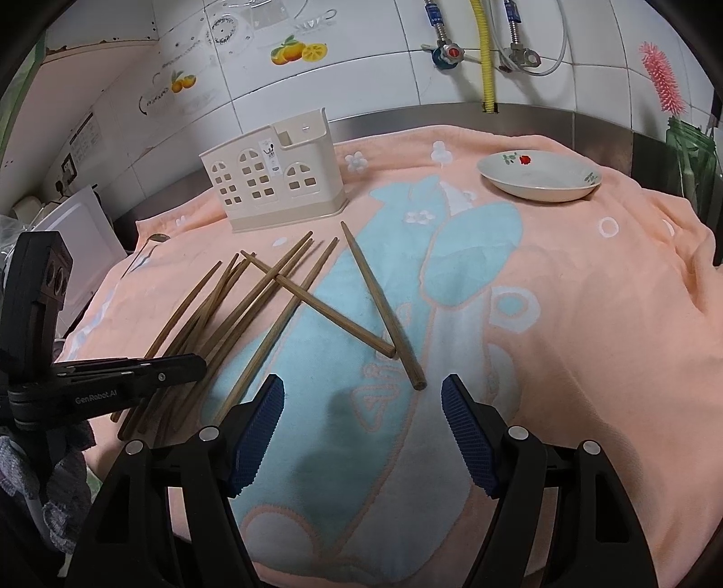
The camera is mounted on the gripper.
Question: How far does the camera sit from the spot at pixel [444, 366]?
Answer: 153 mm

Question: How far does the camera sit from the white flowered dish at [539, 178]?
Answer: 316 mm

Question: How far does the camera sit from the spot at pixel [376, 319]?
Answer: 196 mm

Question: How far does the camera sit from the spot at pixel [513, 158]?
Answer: 348 mm

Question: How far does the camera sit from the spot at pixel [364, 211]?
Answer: 344 mm

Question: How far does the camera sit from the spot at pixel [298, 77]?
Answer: 352 mm

